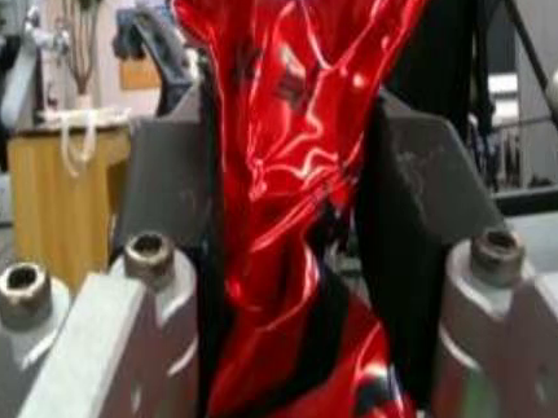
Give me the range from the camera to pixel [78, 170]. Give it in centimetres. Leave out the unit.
211.9
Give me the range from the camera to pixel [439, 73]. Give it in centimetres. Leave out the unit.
173.8
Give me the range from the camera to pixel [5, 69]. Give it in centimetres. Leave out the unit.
352.5
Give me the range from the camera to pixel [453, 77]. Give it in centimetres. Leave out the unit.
176.0
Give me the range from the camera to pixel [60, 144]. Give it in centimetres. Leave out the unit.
212.2
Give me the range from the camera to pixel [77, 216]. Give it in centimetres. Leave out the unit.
214.5
